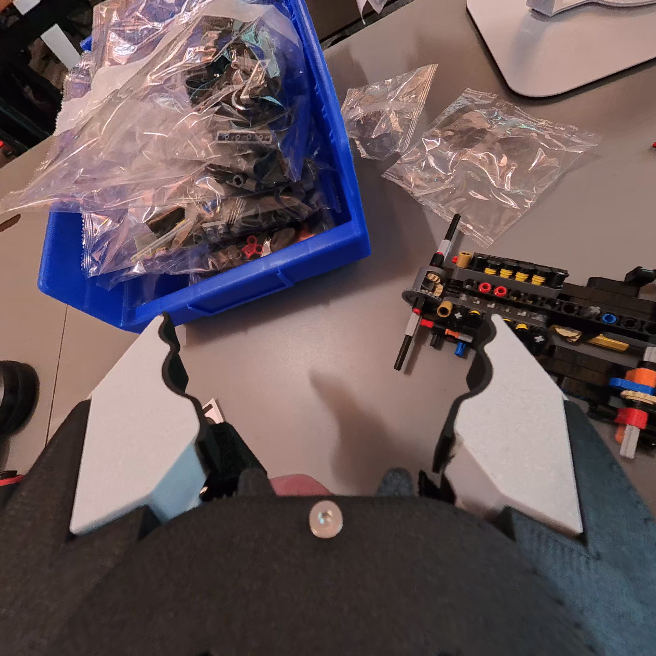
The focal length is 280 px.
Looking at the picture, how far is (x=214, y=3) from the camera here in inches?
7.09

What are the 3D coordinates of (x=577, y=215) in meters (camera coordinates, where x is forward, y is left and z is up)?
(0.185, -0.168, 0.076)

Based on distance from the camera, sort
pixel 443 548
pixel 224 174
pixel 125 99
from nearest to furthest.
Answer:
pixel 443 548 < pixel 125 99 < pixel 224 174

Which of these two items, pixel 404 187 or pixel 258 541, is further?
pixel 404 187

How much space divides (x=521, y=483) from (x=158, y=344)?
112mm

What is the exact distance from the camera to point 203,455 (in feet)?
0.23

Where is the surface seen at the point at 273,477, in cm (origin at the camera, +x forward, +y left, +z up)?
(20.2, 4.0, -10.9)

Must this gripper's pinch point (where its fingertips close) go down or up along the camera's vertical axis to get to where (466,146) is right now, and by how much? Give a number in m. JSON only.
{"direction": "up", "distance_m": 0.130}

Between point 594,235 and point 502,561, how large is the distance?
0.22m

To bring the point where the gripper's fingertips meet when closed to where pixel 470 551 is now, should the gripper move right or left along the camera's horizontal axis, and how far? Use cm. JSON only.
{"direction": "right", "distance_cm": 2.3}

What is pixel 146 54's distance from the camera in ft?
0.70

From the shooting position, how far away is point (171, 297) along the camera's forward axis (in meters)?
0.21

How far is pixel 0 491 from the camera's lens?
0.842ft

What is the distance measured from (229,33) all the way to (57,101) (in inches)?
94.47

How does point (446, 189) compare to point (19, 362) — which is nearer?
point (446, 189)

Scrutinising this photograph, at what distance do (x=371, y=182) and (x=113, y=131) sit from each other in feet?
0.60

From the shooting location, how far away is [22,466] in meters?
0.29

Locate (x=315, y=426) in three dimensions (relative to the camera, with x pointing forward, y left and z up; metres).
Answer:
(0.202, 0.009, -0.073)

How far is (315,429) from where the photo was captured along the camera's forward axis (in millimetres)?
202

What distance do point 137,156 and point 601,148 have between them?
30.4 centimetres

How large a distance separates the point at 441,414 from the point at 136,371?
168 millimetres

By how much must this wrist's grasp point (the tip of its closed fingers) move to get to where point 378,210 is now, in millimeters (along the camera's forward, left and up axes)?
(83, -43, 84)

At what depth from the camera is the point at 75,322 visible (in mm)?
326

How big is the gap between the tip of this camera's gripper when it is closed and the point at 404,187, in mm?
144

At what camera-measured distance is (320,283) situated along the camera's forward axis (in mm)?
234

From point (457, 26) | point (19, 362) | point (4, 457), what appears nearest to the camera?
point (457, 26)

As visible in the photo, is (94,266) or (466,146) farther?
(466,146)
